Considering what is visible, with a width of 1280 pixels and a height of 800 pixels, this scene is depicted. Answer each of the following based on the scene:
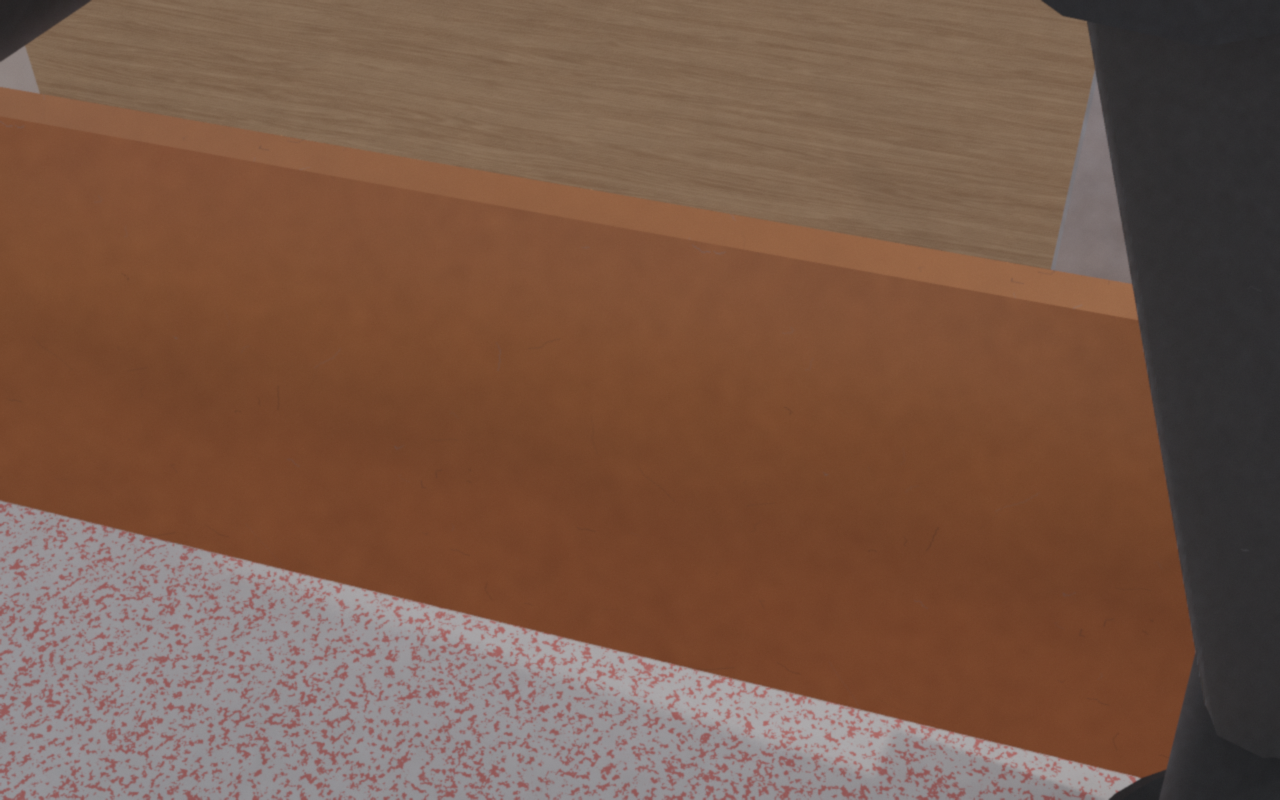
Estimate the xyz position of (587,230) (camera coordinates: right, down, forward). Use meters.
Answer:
(-0.020, -0.064, 0.580)

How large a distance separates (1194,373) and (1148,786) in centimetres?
23.1

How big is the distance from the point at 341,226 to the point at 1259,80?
428 millimetres

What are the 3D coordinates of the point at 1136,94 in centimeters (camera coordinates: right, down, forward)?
(8.8, -5.4, 27.1)

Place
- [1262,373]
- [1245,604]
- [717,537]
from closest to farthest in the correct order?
[1262,373], [1245,604], [717,537]

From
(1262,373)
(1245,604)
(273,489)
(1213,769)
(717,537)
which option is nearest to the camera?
(1262,373)

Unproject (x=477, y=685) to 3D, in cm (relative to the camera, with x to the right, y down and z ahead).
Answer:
(-5.9, 10.4, 55.8)

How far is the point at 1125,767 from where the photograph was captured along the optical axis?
692 millimetres

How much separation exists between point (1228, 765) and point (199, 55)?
246.4cm

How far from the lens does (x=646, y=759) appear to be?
534mm

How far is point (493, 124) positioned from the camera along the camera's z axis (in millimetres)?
2406

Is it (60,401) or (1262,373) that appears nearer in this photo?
(1262,373)

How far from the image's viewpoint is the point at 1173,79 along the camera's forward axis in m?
0.260

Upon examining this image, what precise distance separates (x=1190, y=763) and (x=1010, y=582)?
0.856 ft

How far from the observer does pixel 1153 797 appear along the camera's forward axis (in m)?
0.481

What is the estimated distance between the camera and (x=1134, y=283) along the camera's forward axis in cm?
31.5

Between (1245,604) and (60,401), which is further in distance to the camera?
(60,401)

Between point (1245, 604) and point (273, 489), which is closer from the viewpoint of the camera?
point (1245, 604)

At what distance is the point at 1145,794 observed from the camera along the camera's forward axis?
482 mm

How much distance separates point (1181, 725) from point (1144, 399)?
0.181 meters

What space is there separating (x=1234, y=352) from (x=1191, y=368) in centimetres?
1.3

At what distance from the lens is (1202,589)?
34.1 cm

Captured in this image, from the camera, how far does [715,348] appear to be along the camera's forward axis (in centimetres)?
59.9
